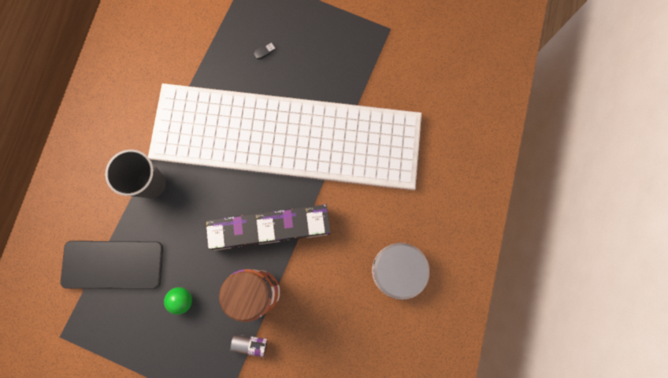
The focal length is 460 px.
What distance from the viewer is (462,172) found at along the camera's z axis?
767mm

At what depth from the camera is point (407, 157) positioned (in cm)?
75.0

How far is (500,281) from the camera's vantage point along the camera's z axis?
3.382 feet

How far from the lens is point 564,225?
31.66 inches

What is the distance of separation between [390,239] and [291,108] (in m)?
0.269

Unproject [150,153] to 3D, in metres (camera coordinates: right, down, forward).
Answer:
(-0.297, -0.057, 0.748)

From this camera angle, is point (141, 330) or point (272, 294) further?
point (141, 330)

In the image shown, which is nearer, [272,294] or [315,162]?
[272,294]

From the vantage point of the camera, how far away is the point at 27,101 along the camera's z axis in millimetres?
896

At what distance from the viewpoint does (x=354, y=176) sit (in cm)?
74.3

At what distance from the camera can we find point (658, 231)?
56.5 centimetres

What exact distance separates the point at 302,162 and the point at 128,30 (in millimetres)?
388

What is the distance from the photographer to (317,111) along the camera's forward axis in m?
0.762

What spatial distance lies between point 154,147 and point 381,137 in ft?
1.211

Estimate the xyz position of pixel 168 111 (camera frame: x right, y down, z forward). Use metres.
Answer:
(-0.271, -0.127, 0.758)

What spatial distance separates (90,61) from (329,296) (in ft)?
1.857
